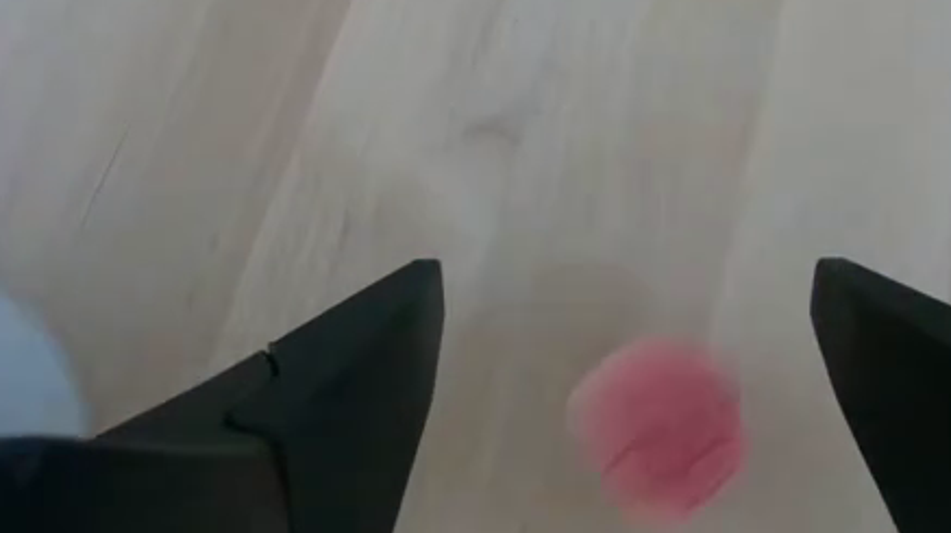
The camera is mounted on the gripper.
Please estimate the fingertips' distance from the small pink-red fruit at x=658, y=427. 1.0 in from the fingertips.
